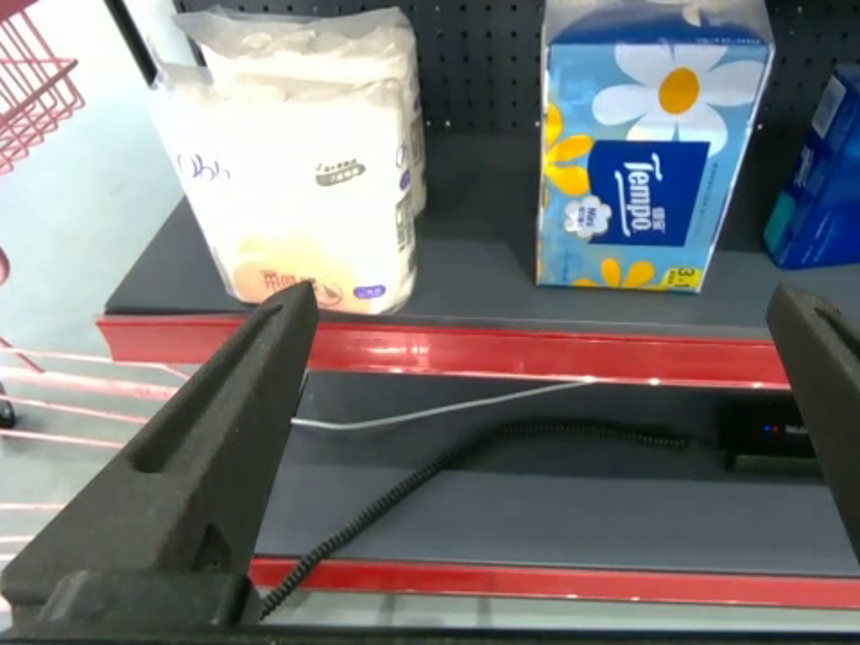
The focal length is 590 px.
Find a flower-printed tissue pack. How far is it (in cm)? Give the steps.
Position in the image: (658, 63)
Edge pixels: (543, 142), (746, 146)
Apparent span = √((746 - 543)² + (146 - 142)²) = 203 px
Real span ≈ 13.1 cm
Distance from the camera = focal length × real span / apparent span = 590 × 13.1 / 203 = 38.1 cm
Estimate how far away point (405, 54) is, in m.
0.450
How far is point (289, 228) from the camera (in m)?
0.416
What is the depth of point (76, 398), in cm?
94.5
